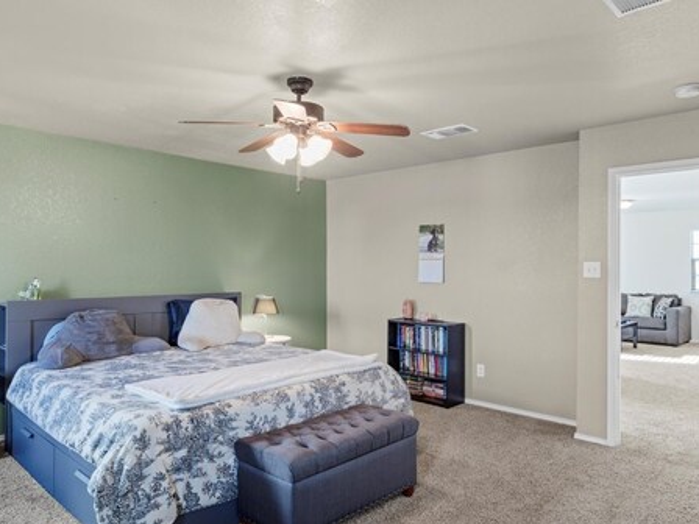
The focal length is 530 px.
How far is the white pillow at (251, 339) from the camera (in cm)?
480.7
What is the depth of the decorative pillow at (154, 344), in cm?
429.3
